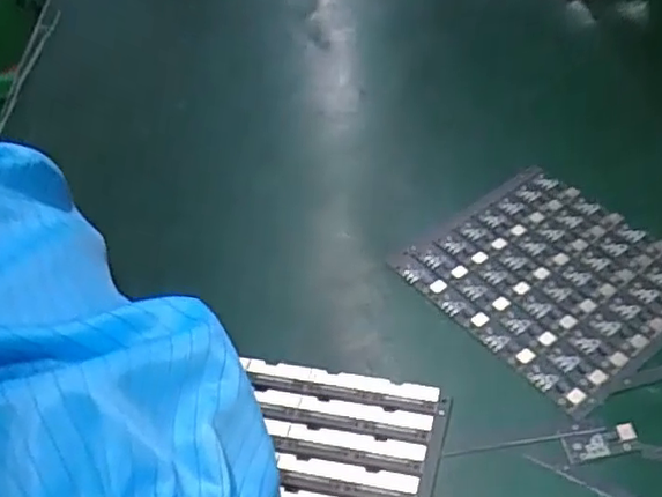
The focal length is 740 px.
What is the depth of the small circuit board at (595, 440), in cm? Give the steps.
Edges: (564, 451), (637, 435)
True size ≈ 2.6 cm
Size in pixels = sqrt((637 - 564)^2 + (451 - 435)^2) = 75 px
Depth = focal length * true size / size in pixels = 740 * 2.6 / 75 = 25.7 cm
